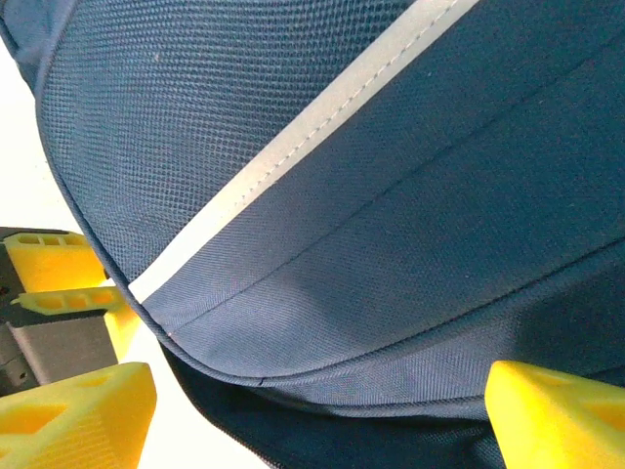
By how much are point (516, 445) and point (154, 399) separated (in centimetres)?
8.5

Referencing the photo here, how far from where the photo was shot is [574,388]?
7.4cm

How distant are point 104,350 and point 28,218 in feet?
0.65

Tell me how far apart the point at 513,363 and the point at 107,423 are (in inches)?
3.43

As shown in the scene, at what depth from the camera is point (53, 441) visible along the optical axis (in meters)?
0.06

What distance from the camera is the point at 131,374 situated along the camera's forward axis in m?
0.09

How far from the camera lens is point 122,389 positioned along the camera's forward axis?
8.1 cm

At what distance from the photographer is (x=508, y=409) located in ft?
0.28

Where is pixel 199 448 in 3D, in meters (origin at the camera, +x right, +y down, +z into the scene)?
(-0.076, 0.143, 0.251)

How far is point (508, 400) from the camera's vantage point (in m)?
0.08

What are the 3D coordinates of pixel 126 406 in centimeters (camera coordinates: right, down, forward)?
(-4.1, 3.7, 8.2)

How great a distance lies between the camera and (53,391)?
7.5 centimetres

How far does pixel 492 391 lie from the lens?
0.299 ft

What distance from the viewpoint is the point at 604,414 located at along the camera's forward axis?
0.07m

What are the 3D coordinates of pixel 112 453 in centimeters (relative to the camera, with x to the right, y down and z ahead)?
(-4.1, 4.5, 7.7)
